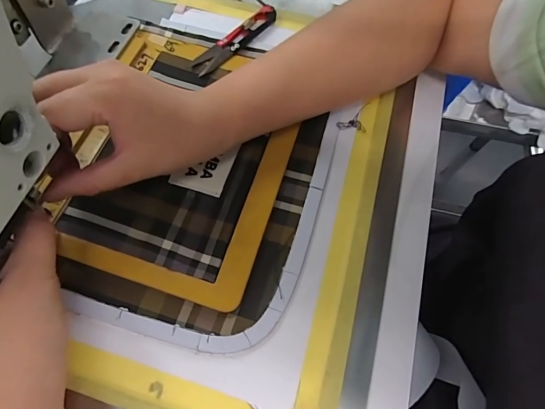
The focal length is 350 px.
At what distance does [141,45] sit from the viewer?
31.1 centimetres

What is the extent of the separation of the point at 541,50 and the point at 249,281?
23.9 cm

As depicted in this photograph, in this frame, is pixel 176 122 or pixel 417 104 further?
pixel 417 104

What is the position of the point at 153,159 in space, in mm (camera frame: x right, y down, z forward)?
(-75, -28, 215)

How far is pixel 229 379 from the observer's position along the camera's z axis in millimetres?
206

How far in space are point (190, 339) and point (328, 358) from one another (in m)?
0.084

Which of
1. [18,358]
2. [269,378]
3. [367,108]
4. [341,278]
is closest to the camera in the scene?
[18,358]

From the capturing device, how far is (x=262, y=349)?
0.214m

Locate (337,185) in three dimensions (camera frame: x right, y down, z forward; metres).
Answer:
(0.048, -0.014, 0.270)

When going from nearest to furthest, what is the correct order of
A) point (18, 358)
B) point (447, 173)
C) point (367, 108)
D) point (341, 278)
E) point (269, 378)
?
1. point (18, 358)
2. point (269, 378)
3. point (341, 278)
4. point (367, 108)
5. point (447, 173)

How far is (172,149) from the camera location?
21.9 cm

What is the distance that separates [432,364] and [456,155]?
47.17 inches

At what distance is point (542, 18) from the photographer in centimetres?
23.7

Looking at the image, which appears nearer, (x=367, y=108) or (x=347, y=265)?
(x=347, y=265)

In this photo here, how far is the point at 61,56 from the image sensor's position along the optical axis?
0.966ft

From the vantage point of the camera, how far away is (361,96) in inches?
11.26

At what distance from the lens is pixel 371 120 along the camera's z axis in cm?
29.6

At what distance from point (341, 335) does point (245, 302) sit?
0.063 meters

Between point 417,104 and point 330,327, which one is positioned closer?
point 330,327

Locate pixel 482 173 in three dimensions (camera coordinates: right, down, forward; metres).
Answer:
(0.717, -0.105, 1.277)

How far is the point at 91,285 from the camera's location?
222 millimetres

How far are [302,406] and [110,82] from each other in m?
0.208

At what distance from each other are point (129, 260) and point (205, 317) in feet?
0.210
